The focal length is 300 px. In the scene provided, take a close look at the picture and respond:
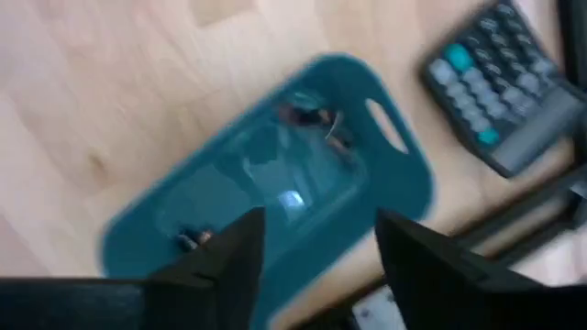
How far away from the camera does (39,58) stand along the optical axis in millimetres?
203

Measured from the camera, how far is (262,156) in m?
0.256

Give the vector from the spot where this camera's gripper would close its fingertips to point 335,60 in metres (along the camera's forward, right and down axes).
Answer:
(0.071, 0.014, -0.084)

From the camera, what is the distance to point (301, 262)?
0.850 feet

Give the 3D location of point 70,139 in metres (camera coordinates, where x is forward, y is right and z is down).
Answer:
(0.217, -0.166, -0.020)

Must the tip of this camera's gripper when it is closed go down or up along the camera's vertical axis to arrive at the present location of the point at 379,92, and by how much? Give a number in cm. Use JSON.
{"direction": "up", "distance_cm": 6.7}

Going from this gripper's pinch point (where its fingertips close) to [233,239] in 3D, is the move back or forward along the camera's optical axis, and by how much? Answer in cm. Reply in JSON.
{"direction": "back", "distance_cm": 3.2}

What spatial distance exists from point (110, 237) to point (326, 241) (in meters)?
0.164

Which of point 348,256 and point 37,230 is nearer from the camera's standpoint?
point 37,230

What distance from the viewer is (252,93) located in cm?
24.6

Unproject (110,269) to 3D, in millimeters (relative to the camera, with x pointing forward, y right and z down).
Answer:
(166, -104, 58)

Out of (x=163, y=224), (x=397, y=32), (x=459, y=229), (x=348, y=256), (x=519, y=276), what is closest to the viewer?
(x=519, y=276)

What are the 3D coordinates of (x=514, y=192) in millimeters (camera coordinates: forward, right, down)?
(348, 259, 30)

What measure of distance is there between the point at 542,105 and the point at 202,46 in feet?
1.072

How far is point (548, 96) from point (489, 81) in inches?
2.70

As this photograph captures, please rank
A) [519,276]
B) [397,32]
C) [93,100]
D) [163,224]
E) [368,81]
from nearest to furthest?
[519,276]
[368,81]
[93,100]
[163,224]
[397,32]

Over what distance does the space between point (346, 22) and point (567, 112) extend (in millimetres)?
246

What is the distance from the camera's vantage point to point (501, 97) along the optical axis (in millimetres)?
285

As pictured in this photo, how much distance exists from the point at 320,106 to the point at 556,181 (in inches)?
11.91

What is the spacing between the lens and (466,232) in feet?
1.085

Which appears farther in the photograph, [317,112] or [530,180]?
[530,180]

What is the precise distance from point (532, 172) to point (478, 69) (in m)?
0.162

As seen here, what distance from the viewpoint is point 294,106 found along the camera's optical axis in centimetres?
25.5

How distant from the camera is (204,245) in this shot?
74mm

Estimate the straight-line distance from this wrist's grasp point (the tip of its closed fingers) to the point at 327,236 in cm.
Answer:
16.3

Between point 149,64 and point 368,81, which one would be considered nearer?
point 368,81

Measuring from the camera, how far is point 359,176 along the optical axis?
0.281 m
